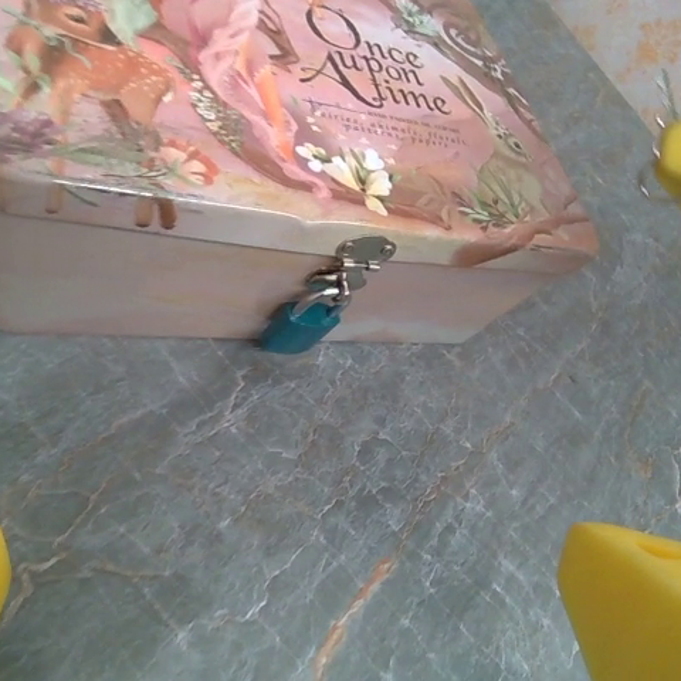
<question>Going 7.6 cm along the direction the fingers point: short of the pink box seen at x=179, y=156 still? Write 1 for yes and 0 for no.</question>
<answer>1</answer>
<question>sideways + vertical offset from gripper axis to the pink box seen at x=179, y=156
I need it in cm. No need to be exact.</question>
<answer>left 3 cm; up 5 cm</answer>
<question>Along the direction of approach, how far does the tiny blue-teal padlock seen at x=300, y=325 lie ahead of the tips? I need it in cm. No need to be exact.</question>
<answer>13 cm</answer>
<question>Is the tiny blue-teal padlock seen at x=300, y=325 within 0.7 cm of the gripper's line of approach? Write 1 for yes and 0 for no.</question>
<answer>0</answer>
